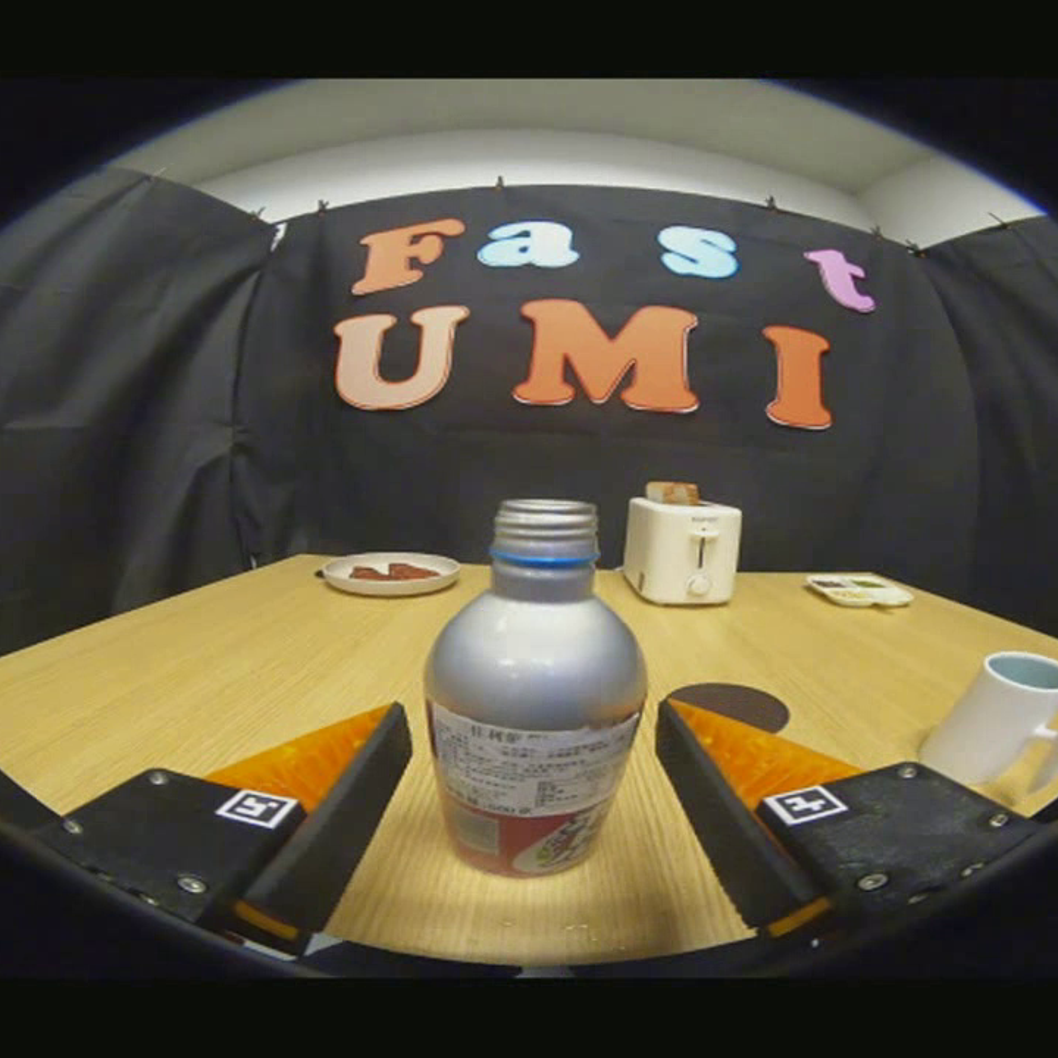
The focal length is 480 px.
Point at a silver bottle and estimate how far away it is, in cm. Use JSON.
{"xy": [537, 691], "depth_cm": 11.9}
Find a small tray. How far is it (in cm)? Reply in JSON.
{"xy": [858, 591], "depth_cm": 55.4}
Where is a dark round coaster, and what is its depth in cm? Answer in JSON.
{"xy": [735, 704], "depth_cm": 29.7}
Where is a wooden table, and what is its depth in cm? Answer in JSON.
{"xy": [155, 691], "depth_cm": 26.7}
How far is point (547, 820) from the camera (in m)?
0.131
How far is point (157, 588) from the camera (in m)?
0.766
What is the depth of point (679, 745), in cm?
12.4
